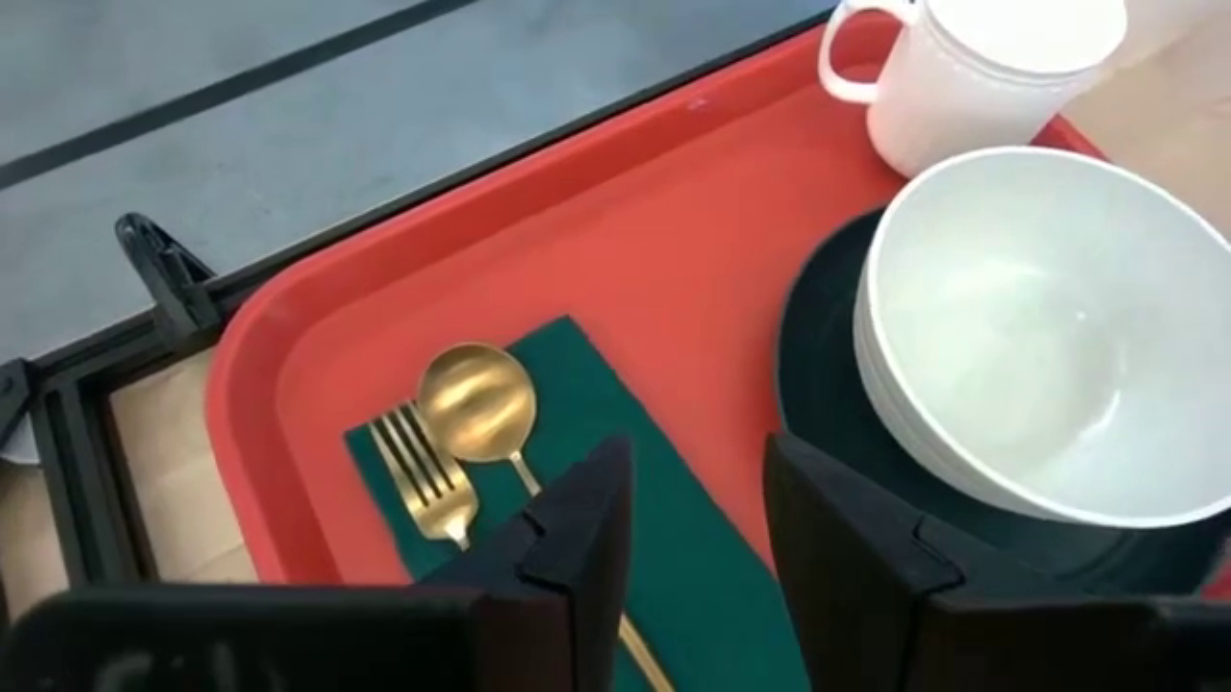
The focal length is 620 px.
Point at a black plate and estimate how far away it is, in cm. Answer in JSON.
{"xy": [1108, 560], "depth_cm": 25.2}
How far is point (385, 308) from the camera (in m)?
0.313
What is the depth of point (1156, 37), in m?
0.407
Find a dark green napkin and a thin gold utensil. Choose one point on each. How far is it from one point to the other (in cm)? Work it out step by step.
Dark green napkin: pixel (706, 608), depth ≈ 25.5 cm
Thin gold utensil: pixel (426, 469), depth ≈ 26.9 cm
Offset across the image ≈ 13.1 cm
Depth offset = 26.9 - 25.5 = 1.4 cm
Total distance = √(offset across the image² + depth offset²) = √(13.1² + 1.4²) = 13.2 cm
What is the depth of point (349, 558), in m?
0.270
